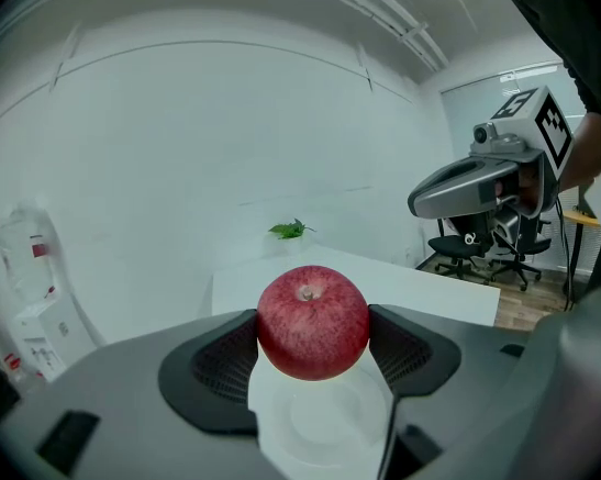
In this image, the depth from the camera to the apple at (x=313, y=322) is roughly 7 cm.
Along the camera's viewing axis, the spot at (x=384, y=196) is 131 cm out.
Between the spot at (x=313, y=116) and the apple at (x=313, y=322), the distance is 121 cm.
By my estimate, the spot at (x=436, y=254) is 204 cm from the camera.
